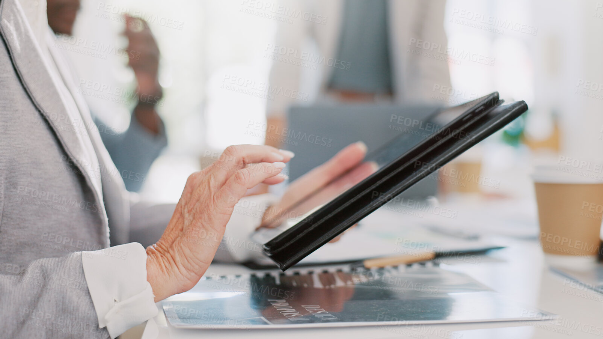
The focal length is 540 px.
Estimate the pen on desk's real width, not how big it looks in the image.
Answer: 0.9 cm
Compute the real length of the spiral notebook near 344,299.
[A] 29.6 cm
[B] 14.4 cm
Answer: A
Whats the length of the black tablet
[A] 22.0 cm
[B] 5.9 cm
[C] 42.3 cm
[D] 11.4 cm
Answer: A
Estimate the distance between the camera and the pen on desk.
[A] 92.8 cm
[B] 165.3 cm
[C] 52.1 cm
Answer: C
